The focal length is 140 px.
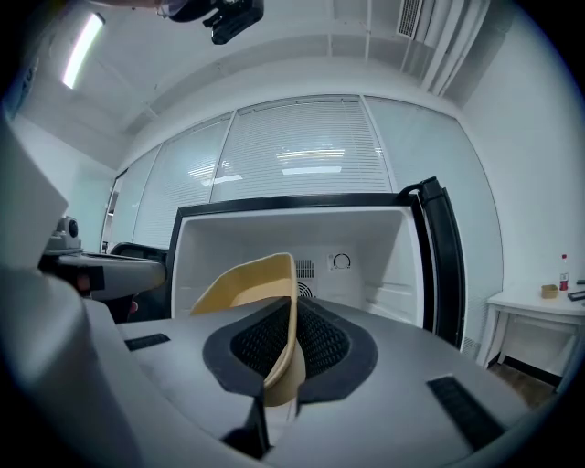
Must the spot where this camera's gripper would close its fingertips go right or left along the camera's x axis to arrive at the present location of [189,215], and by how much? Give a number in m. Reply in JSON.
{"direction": "left", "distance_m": 0.176}

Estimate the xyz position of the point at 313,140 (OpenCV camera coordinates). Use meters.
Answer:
(0.134, -0.582, 0.782)

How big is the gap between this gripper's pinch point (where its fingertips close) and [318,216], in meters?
0.12

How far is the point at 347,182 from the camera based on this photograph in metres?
0.69

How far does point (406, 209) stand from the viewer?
0.17 metres

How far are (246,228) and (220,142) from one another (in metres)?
1.12

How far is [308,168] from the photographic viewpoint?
74.3 centimetres

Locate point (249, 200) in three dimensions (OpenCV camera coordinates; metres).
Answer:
(-0.065, -0.047, 0.202)

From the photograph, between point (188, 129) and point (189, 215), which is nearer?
point (189, 215)

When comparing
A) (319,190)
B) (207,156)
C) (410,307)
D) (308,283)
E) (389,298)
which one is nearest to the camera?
(410,307)

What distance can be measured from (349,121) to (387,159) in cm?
39.7

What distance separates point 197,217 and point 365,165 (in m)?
0.82

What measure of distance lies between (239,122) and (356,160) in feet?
3.25

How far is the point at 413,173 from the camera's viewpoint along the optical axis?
2.034 feet

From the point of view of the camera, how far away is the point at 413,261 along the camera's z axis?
148 mm

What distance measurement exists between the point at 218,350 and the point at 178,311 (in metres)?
0.23

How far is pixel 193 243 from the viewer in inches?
9.04

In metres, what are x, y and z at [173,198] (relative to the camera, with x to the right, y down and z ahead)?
(-0.981, -0.270, 0.918)

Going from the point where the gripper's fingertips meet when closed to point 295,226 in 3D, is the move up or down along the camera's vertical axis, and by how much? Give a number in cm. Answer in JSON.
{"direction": "up", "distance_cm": 6.2}

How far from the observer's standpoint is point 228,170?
848 millimetres

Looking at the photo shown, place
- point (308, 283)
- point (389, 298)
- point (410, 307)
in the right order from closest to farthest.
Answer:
point (410, 307), point (389, 298), point (308, 283)

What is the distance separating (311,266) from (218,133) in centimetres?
131.6

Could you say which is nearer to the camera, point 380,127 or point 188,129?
point 380,127

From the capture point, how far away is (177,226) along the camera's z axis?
0.21 m

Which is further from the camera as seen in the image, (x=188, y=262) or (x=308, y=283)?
(x=308, y=283)

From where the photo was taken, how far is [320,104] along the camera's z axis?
851 mm

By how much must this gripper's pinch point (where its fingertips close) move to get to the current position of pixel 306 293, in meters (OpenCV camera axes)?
(0.045, 0.111, 0.237)
